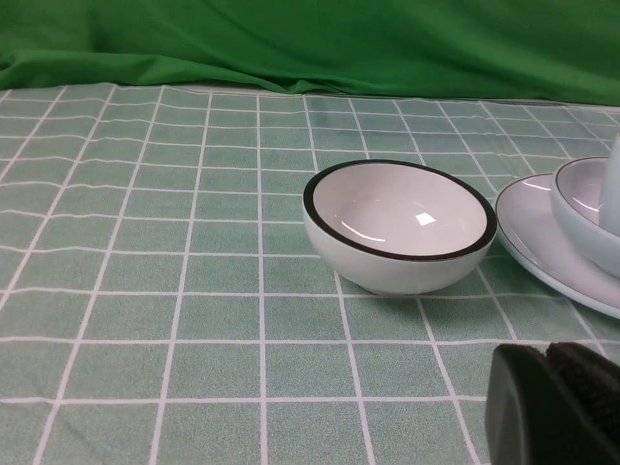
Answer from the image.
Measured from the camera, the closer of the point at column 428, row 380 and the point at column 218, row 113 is the point at column 428, row 380.
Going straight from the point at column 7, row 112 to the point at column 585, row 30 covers 0.574 m.
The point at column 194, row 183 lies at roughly 0.443 m from the camera.
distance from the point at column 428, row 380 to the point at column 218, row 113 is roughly 0.350 m
